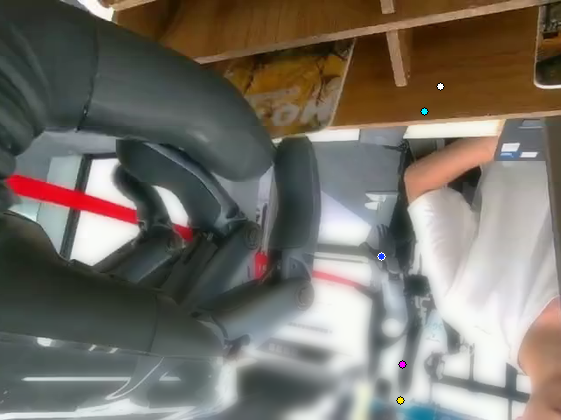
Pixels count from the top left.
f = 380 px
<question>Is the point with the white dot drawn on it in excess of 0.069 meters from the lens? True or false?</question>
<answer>true</answer>
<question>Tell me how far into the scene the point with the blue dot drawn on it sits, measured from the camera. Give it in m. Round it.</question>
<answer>1.8 meters</answer>
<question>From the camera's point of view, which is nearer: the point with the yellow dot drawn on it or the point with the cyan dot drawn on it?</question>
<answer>the point with the cyan dot drawn on it</answer>
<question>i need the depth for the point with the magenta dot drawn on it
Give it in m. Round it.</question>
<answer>1.8 meters</answer>
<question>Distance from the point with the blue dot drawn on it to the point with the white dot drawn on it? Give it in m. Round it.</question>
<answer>1.8 meters</answer>
